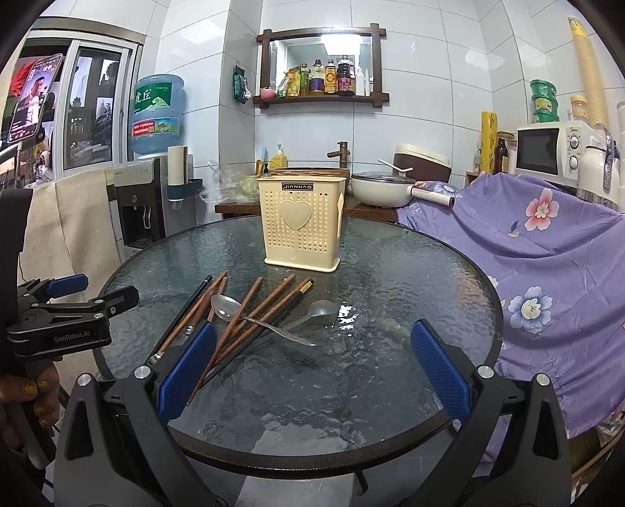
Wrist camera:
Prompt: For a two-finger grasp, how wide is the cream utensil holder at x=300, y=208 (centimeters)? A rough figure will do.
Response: roughly 14 centimeters

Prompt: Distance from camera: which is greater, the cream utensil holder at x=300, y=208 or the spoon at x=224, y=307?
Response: the cream utensil holder

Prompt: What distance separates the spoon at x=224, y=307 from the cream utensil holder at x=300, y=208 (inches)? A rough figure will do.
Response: roughly 8 inches

